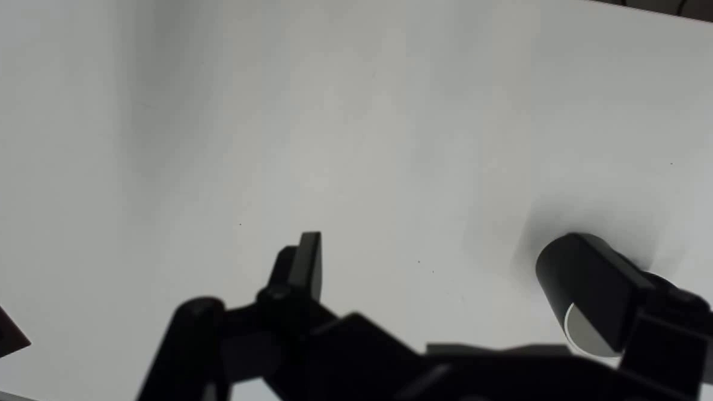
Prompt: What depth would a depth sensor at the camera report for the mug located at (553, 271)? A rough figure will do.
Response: 453 millimeters

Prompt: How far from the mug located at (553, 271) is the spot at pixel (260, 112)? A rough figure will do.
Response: 350 millimeters

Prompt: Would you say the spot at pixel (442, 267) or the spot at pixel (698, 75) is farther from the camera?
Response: the spot at pixel (442, 267)

